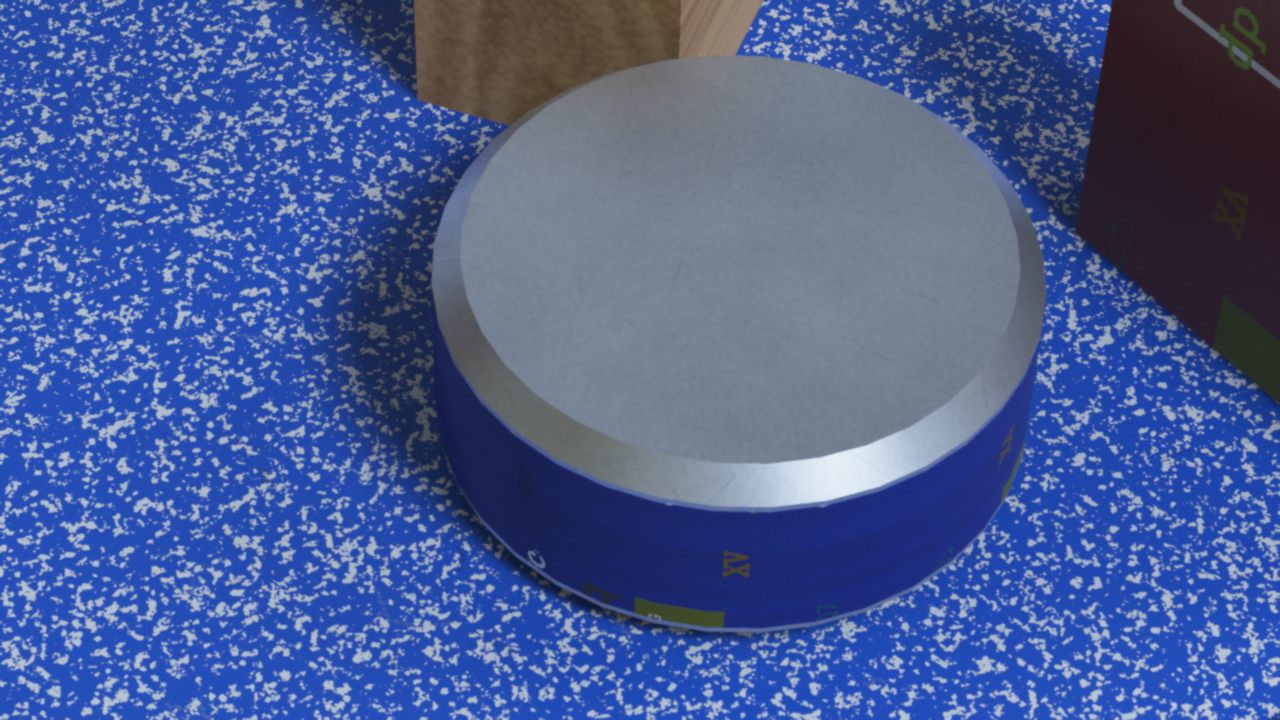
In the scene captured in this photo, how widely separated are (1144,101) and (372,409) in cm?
11.9

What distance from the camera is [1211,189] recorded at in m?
0.507

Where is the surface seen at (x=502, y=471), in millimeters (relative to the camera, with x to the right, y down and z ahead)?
(-19, 15, 482)

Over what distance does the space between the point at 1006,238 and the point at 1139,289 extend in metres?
0.049

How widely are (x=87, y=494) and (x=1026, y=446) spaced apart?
13.4 centimetres

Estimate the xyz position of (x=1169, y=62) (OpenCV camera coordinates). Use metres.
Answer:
(0.074, -0.042, 0.501)

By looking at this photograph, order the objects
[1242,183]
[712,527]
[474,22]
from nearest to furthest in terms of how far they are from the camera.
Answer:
[712,527]
[1242,183]
[474,22]

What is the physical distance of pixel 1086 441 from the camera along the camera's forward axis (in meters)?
0.514

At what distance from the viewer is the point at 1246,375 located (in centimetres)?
52.2

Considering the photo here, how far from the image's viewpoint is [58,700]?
480 millimetres

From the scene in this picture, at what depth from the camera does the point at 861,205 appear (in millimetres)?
496

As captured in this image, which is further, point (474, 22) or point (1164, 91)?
point (474, 22)

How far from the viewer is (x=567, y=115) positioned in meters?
0.506

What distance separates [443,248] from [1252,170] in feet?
0.371

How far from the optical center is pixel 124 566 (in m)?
0.495

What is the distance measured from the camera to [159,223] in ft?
1.768

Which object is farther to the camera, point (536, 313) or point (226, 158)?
point (226, 158)
